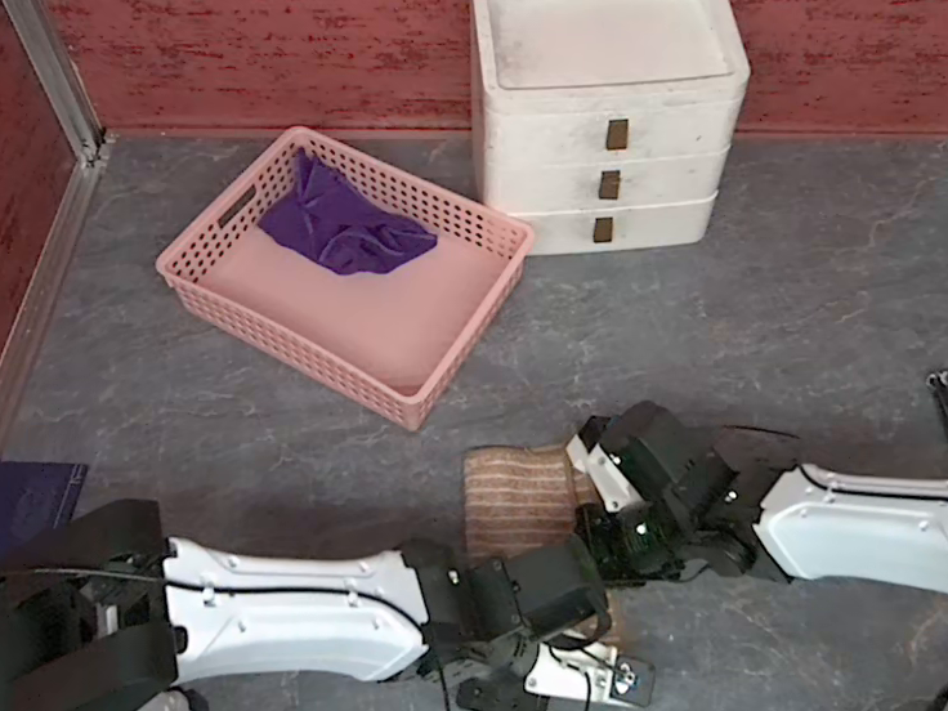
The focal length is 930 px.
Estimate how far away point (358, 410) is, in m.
0.977
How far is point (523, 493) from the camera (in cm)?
91.0
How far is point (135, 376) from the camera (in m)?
1.006
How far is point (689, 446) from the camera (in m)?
0.722
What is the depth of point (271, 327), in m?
0.966
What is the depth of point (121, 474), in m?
0.932
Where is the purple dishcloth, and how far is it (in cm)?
(327, 220), 110.0 cm
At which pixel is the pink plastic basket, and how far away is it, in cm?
(394, 340), 103.9 cm
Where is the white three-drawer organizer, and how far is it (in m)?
(600, 146), 0.977 m
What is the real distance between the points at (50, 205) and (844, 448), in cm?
99.5
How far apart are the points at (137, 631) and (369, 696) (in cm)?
43.5
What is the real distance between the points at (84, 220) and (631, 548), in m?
0.786
